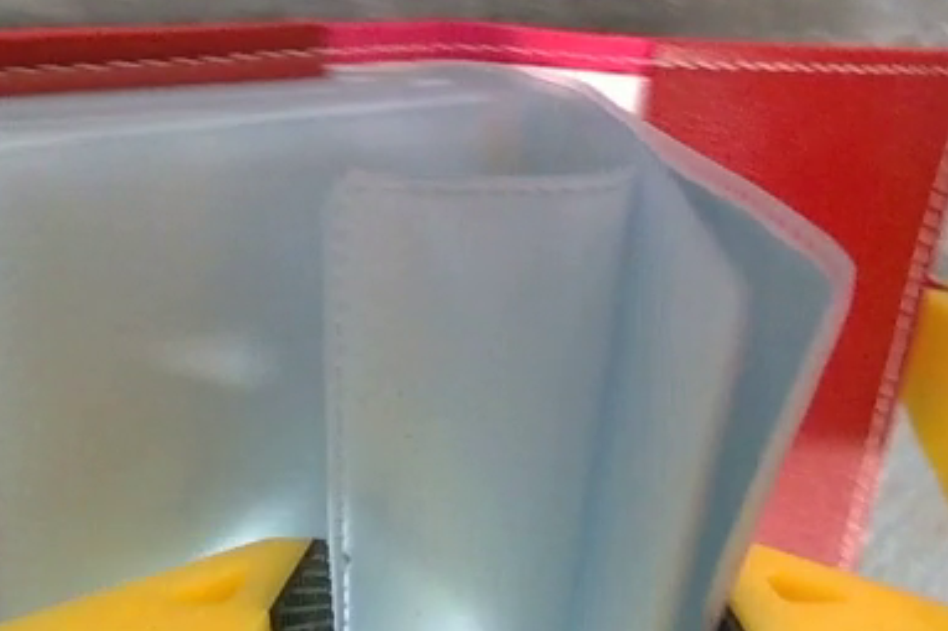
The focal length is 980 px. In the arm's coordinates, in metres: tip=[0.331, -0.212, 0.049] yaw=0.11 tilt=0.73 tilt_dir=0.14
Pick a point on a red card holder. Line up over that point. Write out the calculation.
Red card holder: pixel (852, 134)
Going straight down, the gripper lands at: (436, 527)
Offset right in the picture ≈ 0.077 m
Offset up in the picture ≈ 0.024 m
Picture right, in the arm's axes = (cos(yaw), sin(yaw)) = (cos(0.11), sin(0.11)) = (0.994, 0.110)
Picture up, in the arm's axes = (-sin(yaw), cos(yaw)) = (-0.110, 0.994)
Move = offset right × picture right + offset up × picture up = 0.077 × (0.994, 0.110) + 0.024 × (-0.110, 0.994) = (0.074, 0.032) m
New position = tip + move = (0.331, -0.212) + (0.074, 0.032) = (0.405, -0.180) m
Distance to move = √(0.074² + 0.032²) = 0.081 m
Lined up before the move (within 0.02 m)? 0.081 ≥ 0.02, so no
